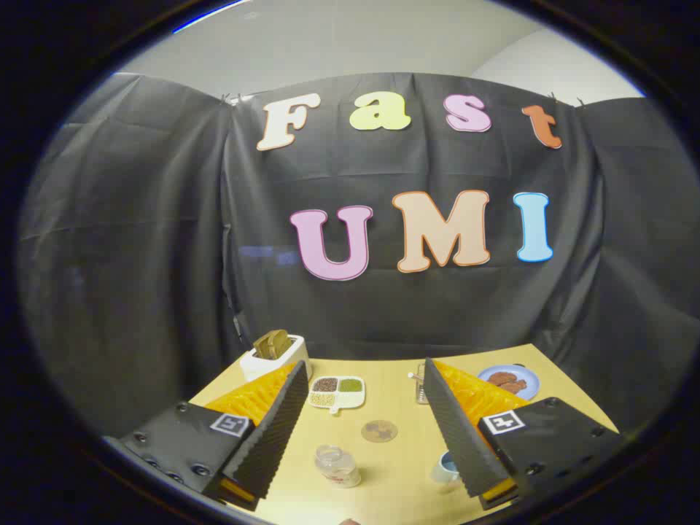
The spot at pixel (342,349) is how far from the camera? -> 0.906 meters.
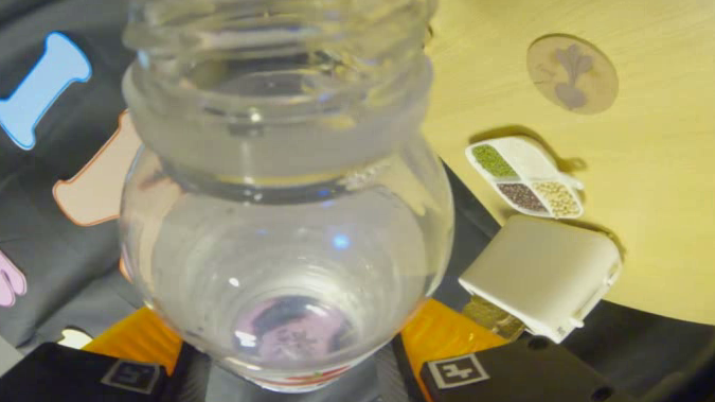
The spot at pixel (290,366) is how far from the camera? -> 0.079 meters.
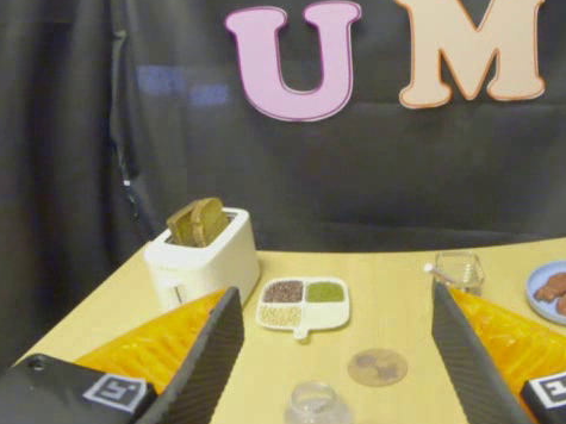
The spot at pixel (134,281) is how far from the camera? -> 0.772 meters.
